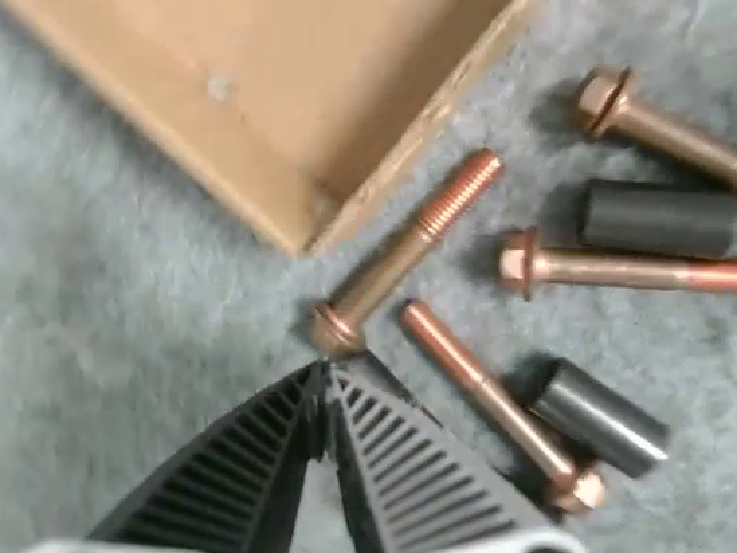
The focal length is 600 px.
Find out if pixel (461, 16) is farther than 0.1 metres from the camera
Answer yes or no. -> yes
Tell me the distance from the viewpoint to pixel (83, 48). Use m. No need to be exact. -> approx. 0.14 metres
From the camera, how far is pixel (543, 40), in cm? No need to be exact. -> approx. 16 centimetres
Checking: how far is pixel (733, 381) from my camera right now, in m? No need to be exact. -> approx. 0.16 metres
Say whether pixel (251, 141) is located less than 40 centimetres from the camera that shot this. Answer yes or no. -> yes
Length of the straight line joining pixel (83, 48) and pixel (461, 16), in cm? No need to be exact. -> approx. 10 centimetres
